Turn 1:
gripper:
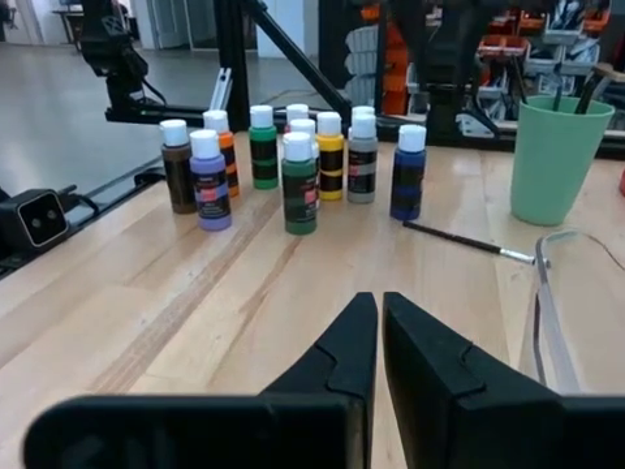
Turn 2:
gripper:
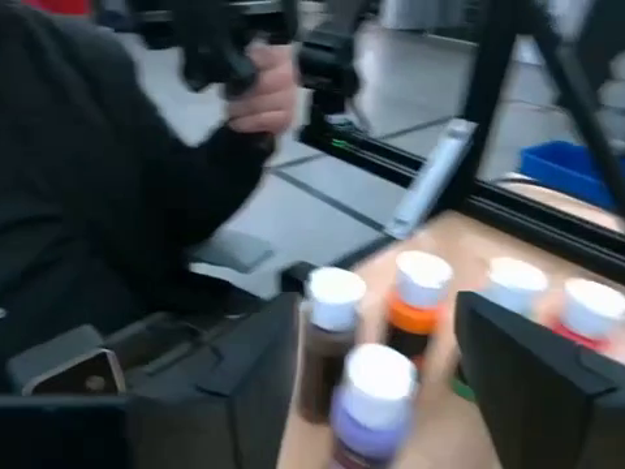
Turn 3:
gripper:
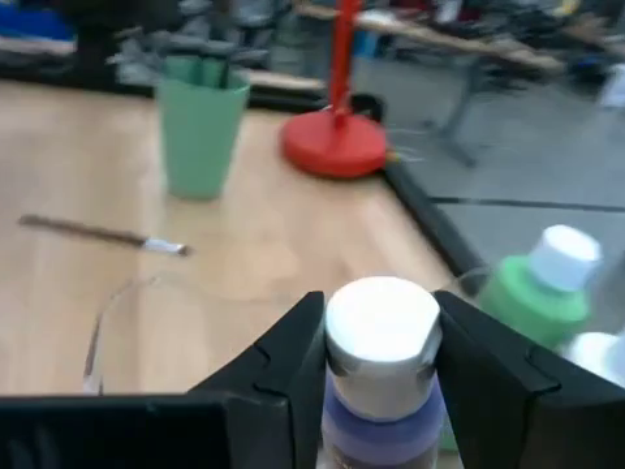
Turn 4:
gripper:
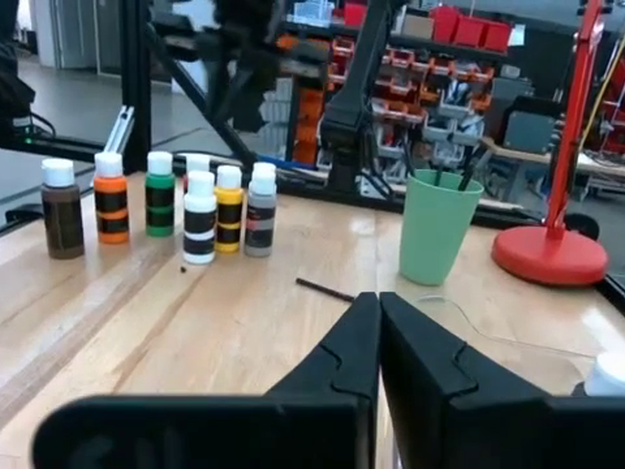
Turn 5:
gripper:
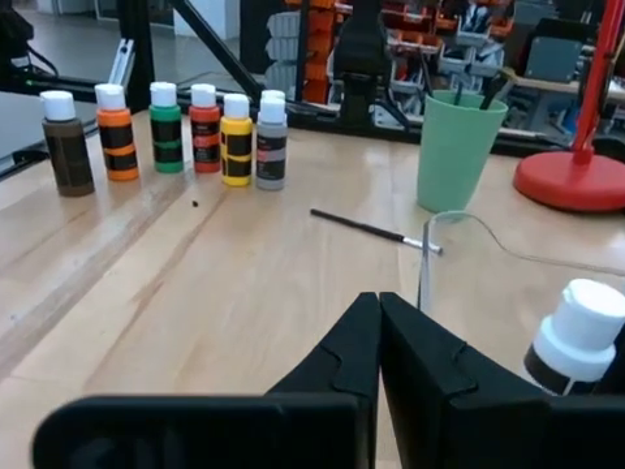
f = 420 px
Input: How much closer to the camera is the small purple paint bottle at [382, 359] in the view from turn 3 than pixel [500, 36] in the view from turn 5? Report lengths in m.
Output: 1.868 metres
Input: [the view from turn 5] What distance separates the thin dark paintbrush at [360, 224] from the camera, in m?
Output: approx. 0.437 metres
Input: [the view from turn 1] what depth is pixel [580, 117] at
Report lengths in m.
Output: approx. 0.381 metres
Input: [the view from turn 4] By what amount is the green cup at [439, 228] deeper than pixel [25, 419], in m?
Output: approx. 0.190 metres
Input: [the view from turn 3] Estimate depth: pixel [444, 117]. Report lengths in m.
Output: approx. 3.447 metres
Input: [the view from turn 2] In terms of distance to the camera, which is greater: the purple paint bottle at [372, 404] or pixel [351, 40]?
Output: pixel [351, 40]
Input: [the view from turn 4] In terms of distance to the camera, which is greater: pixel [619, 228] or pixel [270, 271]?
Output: pixel [619, 228]
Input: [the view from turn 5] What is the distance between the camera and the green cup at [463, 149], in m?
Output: approx. 0.433 metres
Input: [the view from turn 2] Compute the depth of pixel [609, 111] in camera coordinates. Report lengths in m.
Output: approx. 2.002 metres
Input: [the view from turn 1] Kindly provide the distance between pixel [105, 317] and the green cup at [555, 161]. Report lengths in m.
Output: approx. 0.434 metres
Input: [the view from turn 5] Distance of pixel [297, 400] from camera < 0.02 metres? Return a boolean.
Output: false
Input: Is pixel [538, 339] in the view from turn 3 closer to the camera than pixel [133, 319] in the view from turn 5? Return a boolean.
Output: true
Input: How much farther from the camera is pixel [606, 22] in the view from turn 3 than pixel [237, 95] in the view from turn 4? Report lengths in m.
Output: 3.825 metres
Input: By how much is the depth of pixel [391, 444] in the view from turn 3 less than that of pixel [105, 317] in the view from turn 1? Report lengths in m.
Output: 0.239 metres
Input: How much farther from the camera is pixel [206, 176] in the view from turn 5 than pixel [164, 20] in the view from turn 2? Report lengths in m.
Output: 0.214 metres
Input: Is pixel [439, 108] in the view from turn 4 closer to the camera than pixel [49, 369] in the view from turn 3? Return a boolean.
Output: false
